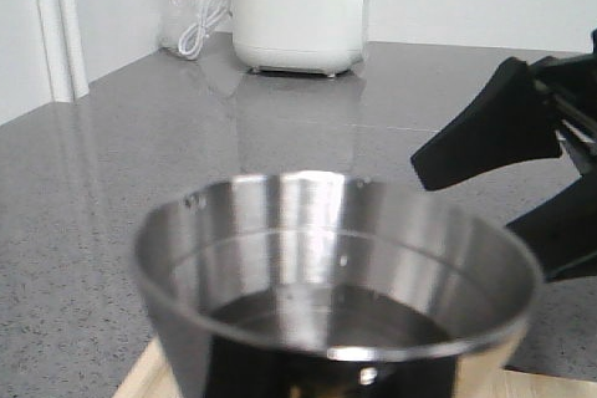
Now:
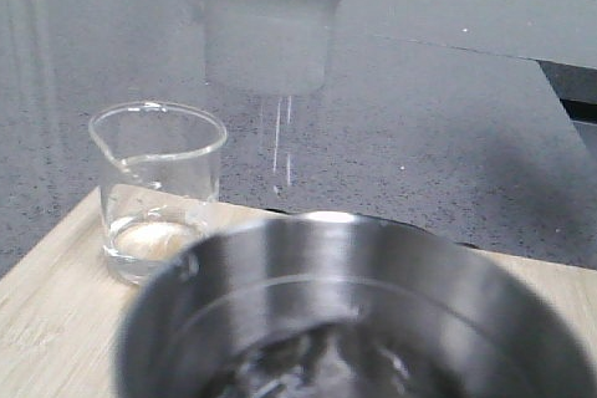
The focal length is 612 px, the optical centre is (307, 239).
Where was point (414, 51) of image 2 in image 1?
hidden
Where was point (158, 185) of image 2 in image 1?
hidden
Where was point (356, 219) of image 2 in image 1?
moved
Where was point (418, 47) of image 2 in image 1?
hidden
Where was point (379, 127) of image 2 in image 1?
hidden
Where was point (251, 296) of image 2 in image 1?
moved
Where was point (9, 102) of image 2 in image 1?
[70, 239]
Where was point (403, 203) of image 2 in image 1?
hidden
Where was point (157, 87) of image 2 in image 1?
hidden
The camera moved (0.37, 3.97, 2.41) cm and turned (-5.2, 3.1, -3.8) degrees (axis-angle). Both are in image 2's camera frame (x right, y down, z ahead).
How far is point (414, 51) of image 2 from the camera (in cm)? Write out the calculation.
Match in image 1: hidden, so can't triangulate
Estimated depth: about 66.4 cm
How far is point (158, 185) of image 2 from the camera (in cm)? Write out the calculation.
Match in image 1: hidden, so can't triangulate
Estimated depth: about 23.2 cm
